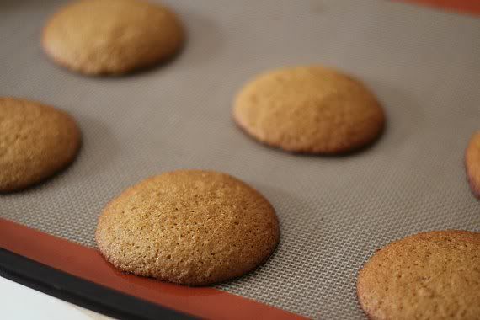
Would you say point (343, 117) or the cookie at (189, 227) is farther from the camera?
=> point (343, 117)
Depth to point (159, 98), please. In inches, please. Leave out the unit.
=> 18
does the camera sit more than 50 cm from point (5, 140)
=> No
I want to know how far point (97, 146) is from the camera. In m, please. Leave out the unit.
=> 0.42
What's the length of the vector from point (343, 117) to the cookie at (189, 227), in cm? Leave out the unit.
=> 10
